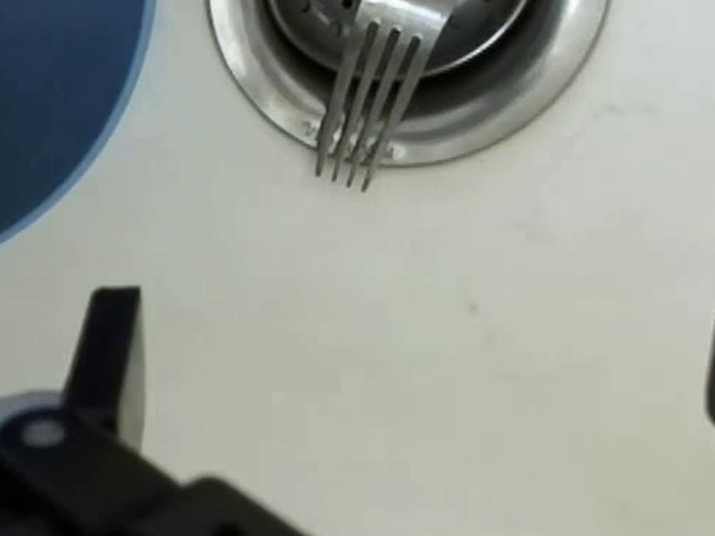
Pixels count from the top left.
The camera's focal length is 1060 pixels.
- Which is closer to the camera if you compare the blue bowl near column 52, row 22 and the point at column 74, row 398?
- The point at column 74, row 398
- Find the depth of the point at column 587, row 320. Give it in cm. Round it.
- 35 centimetres
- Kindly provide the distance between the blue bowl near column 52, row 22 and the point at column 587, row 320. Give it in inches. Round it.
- 8 inches
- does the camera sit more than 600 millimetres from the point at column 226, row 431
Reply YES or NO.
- NO
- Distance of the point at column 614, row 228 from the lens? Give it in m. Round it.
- 0.34 metres
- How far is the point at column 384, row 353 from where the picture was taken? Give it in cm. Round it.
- 36 centimetres
